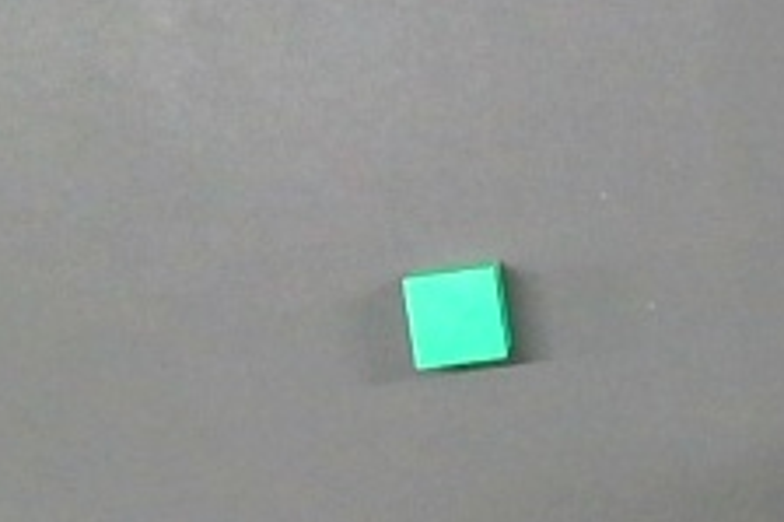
### Any idea how wide the green cube is (cm)? No need to be exact.
About 4 cm

### Need depth of the green cube from the camera. Give it in cm. No need to be exact.
About 51 cm

